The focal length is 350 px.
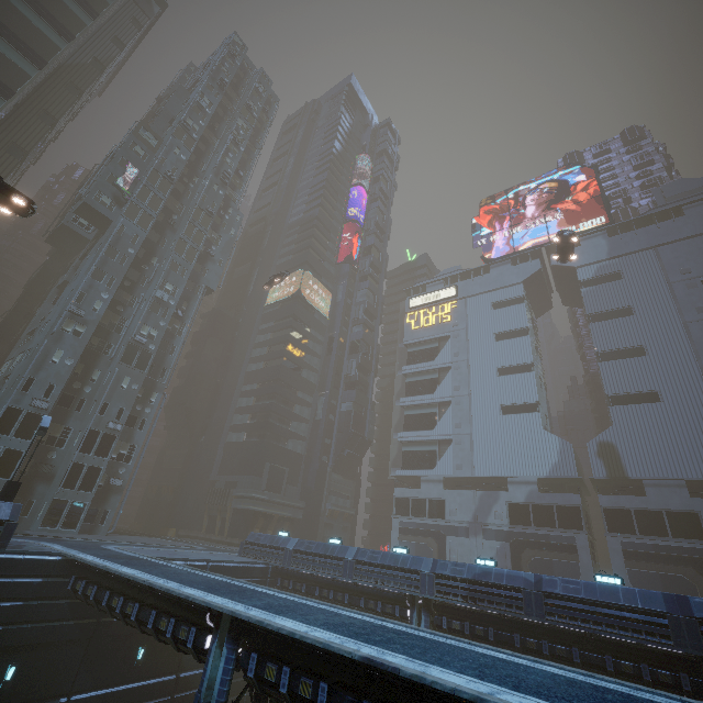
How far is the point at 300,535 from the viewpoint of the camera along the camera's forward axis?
163 feet

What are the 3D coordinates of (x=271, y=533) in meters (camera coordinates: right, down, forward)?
(-10.73, 24.49, 47.34)

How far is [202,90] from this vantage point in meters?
50.7

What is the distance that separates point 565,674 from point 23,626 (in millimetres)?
22946

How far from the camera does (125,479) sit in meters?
35.1

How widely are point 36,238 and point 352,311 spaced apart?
2764 inches

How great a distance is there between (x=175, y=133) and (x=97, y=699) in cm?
5480

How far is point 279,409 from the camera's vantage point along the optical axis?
174ft

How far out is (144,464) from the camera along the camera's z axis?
64750mm

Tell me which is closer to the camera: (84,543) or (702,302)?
(84,543)

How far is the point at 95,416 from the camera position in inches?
1272

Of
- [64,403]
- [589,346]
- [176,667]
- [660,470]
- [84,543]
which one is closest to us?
[176,667]

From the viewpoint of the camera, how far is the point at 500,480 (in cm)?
4722

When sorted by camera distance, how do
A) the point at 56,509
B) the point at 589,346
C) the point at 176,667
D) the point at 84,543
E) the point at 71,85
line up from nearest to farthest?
the point at 176,667
the point at 84,543
the point at 56,509
the point at 71,85
the point at 589,346

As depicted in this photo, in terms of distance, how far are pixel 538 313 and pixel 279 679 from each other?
67.5 m

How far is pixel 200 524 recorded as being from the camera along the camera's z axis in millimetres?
49312

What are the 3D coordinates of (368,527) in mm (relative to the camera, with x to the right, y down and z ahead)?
(3291, 34075, 67938)

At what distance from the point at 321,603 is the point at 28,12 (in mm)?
60396

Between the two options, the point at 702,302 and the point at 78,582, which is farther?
the point at 702,302

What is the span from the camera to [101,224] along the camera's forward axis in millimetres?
39312

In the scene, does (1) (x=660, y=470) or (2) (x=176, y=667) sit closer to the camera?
(2) (x=176, y=667)

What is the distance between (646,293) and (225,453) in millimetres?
62265

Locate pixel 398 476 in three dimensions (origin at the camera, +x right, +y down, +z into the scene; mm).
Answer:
(7114, 18998, 53562)
